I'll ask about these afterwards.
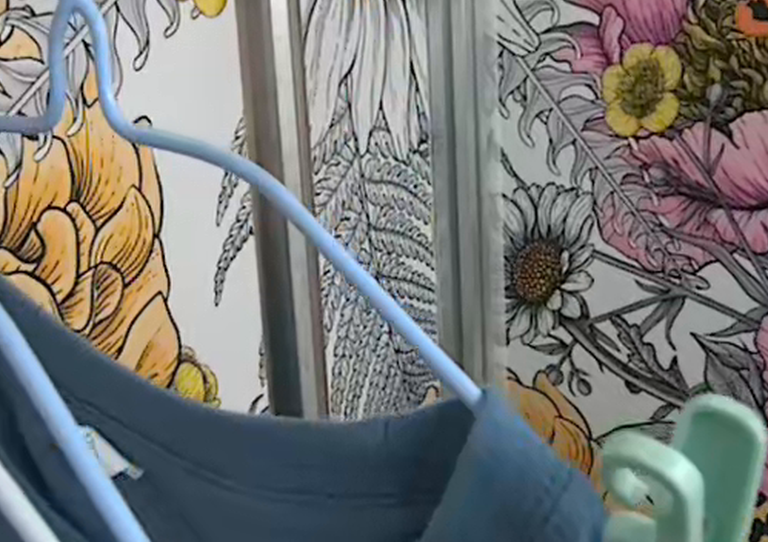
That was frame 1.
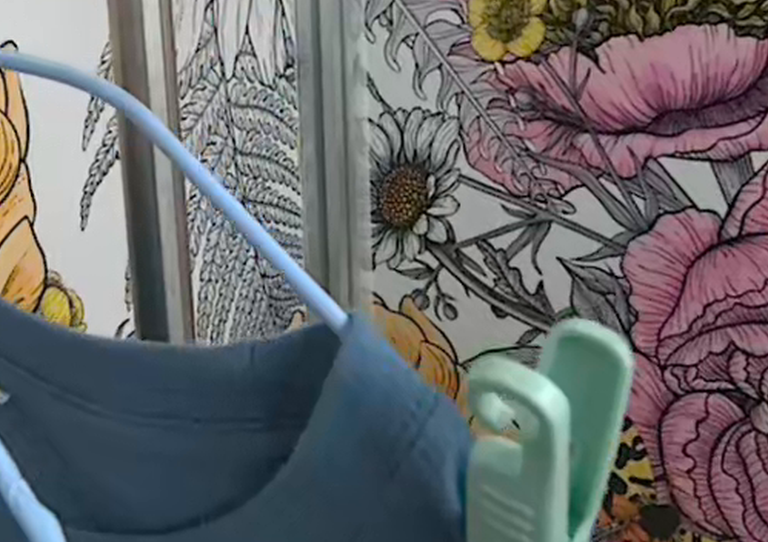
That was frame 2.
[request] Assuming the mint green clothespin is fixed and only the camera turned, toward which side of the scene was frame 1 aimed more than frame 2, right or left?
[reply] left
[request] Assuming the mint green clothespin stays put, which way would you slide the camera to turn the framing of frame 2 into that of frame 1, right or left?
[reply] left
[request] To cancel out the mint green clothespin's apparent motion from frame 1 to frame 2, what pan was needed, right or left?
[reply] left
